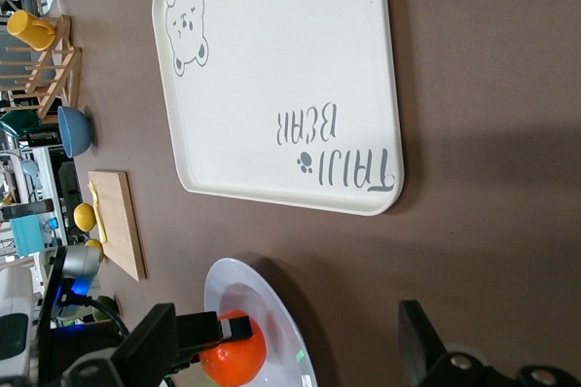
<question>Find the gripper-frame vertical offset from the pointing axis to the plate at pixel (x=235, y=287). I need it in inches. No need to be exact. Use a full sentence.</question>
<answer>The gripper's vertical error to the plate at pixel (x=235, y=287), expressed in its own frame, is 4 inches down.</answer>
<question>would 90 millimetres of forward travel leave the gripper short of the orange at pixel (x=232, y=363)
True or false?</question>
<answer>true</answer>
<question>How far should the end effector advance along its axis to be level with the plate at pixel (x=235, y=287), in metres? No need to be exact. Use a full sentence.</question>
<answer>Ignoring sideways offset, the plate at pixel (x=235, y=287) is ahead of the fingertips along the tool axis by 0.26 metres.</answer>
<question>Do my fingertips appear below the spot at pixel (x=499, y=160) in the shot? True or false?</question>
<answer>True.</answer>
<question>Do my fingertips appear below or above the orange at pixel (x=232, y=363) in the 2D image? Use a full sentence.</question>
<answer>In the 2D image, the fingertips are above the orange at pixel (x=232, y=363).</answer>
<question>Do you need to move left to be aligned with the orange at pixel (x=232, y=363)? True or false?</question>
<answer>true</answer>
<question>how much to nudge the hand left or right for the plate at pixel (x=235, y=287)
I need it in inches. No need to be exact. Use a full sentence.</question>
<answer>The lateral offset of the plate at pixel (x=235, y=287) from the gripper fingertips is 3 inches left.</answer>
